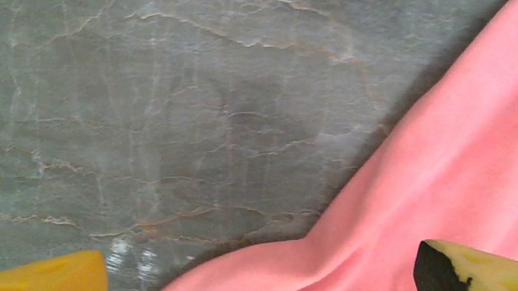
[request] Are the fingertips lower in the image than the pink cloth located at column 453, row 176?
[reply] Yes.
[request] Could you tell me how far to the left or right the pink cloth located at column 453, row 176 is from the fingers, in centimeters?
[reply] For the pink cloth located at column 453, row 176: 9.1 centimeters to the right.
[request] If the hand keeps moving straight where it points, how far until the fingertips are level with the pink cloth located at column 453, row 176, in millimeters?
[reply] Close to 68 millimeters.
